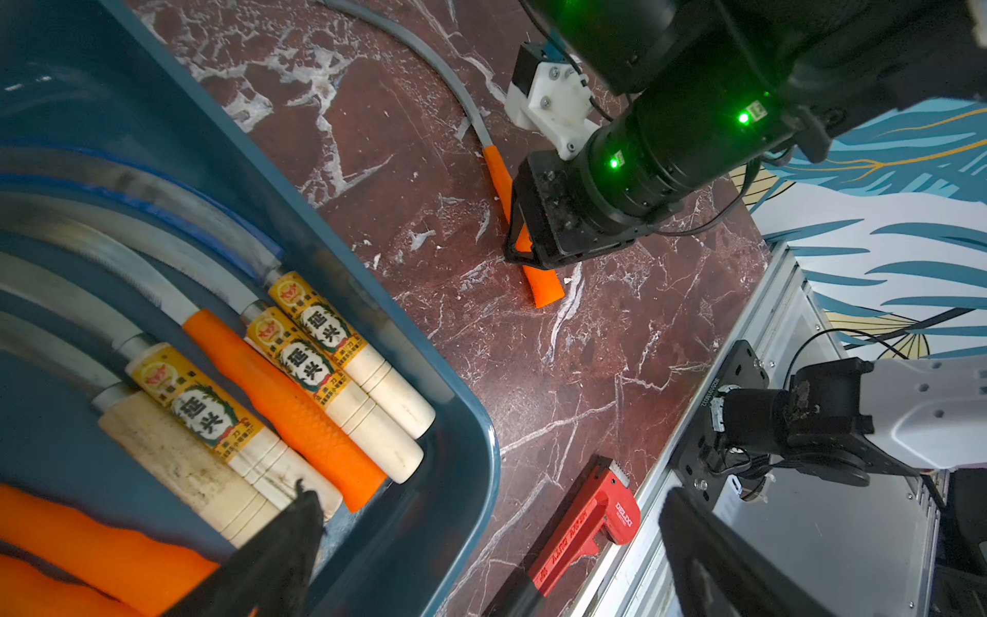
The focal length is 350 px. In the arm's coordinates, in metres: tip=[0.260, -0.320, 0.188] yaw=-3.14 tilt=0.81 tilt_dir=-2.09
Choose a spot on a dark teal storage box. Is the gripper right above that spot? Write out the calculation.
Dark teal storage box: at (97, 88)
Going straight down, the gripper lands at: (388, 437)
Error right in the picture ≈ -0.169 m
Error up in the picture ≈ 0.183 m
Picture right, in the arm's axes = (cos(yaw), sin(yaw)) = (cos(-3.14), sin(-3.14)) = (-1.000, -0.002)
Picture up, in the arm's axes = (-sin(yaw), cos(yaw)) = (0.002, -1.000)
Move = error right · picture right + error up · picture up = -0.169 · (-1.000, -0.002) + 0.183 · (0.002, -1.000) = (0.169, -0.183) m
Goal = tip + move = (0.260, -0.320) + (0.169, -0.183) = (0.429, -0.503) m
Length of the move = √(0.169² + (-0.183)²) = 0.249 m
Lined up (within 0.02 m)? 0.249 ≥ 0.02, so no
